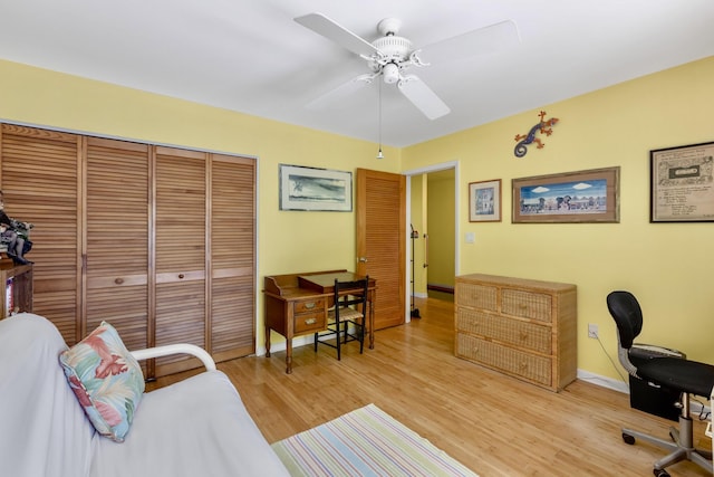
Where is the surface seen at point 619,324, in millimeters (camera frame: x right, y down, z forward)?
(1665, 544, 2000)

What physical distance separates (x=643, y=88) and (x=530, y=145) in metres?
0.88

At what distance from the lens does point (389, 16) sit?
175 centimetres

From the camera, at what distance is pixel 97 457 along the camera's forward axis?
118cm

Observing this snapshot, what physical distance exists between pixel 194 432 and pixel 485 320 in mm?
2565

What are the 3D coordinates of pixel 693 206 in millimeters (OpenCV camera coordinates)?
(2390, -230, 2242)

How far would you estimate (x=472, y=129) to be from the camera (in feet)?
11.9

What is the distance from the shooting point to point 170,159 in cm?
286

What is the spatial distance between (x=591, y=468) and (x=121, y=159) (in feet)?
12.8

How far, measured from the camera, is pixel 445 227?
6859mm

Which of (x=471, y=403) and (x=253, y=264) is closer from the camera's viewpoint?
(x=471, y=403)

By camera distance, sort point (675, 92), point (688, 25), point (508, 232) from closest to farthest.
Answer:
point (688, 25)
point (675, 92)
point (508, 232)

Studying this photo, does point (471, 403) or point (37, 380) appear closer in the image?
point (37, 380)

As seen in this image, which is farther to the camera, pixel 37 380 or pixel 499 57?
pixel 499 57

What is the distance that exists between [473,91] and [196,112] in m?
2.53

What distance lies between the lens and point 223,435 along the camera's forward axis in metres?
1.25

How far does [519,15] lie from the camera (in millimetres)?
1747

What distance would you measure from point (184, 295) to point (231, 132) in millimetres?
1649

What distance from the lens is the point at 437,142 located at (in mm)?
4035

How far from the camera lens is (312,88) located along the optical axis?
2680 mm

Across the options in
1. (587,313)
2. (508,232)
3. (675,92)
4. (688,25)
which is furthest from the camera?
(508,232)

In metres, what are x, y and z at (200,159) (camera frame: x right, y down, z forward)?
(-1.49, -0.75, 3.01)

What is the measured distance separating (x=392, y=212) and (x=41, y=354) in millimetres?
3638
